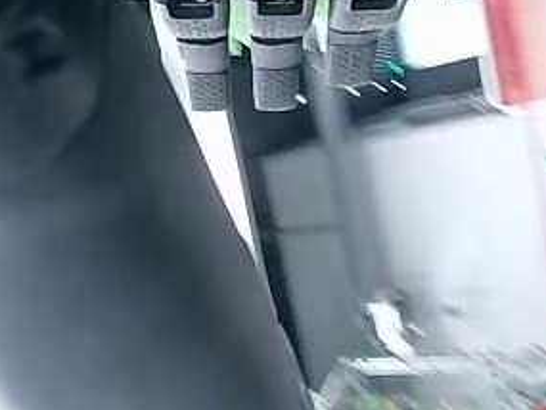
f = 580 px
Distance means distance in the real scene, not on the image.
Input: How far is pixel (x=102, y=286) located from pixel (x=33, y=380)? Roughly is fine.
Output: 15 millimeters
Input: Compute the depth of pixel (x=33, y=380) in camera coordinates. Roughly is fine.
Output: 66 millimeters
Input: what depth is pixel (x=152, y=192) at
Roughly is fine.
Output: 64 millimeters
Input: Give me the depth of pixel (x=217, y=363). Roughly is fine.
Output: 75 millimeters
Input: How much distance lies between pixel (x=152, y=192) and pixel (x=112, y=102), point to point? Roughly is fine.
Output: 11 millimeters
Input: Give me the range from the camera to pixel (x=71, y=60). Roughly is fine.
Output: 54 millimeters
